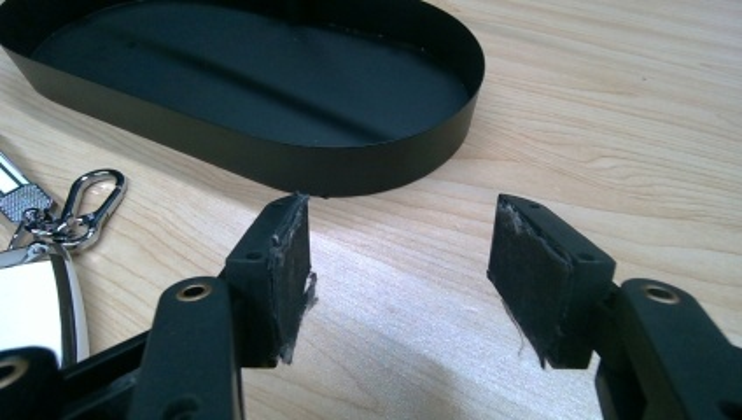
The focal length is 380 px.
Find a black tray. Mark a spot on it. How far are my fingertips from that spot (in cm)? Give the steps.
Where the fingertips would meet: at (400, 232), depth ≈ 11.2 cm
Black tray: at (310, 91), depth ≈ 22.2 cm
Forward = object depth - fingertip depth = 22.2 - 11.2 = 11.0 cm
Right of the fingertips ≈ -4.4 cm
Down from the fingertips ≈ -7.5 cm
Straight-line distance = sqrt(forward^2 + right^2 + down^2) = sqrt(11.0^2 + (-4.4)^2 + (-7.5)^2) = 14.0 cm
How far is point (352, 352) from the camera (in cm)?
12.9
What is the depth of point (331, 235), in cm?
16.0
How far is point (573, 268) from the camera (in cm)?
7.0
